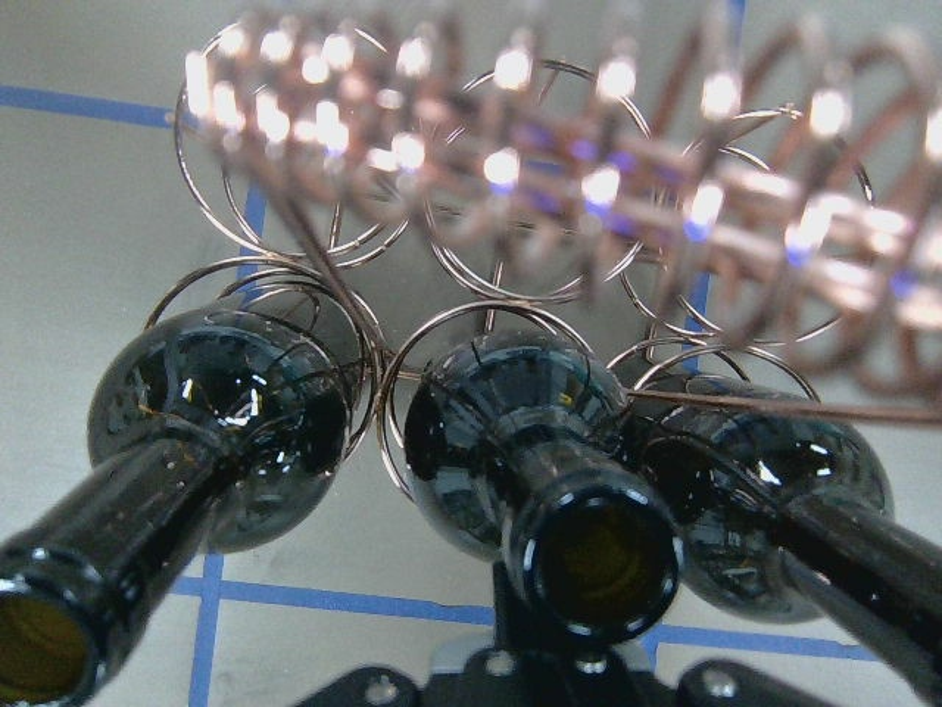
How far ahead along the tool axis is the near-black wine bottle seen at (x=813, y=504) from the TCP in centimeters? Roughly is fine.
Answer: 2 cm
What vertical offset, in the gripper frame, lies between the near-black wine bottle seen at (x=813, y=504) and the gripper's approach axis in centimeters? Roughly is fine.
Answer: Up by 2 cm
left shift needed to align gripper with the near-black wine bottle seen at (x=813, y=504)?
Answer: No
